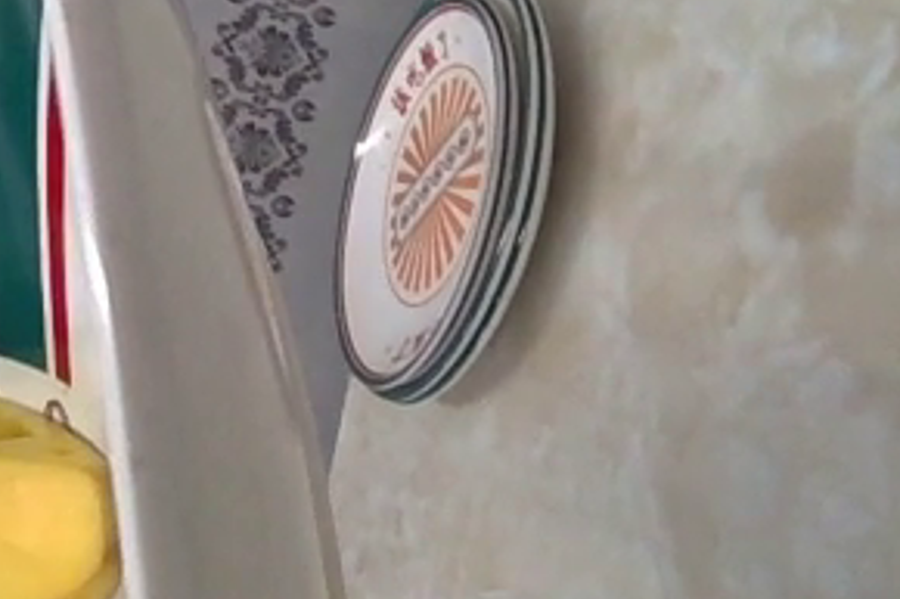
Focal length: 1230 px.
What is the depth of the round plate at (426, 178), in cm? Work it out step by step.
Physical size ≈ 17.8 cm
Opposite edges: (368, 380), (474, 7)
Apparent size = √((474 − 368)² + (380 − 7)²) = 388 px
Depth = focal length × physical size / apparent size = 1230 × 17.8 / 388 = 56.4 cm
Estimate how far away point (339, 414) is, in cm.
69.9
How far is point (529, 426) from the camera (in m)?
0.479
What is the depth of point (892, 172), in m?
0.321
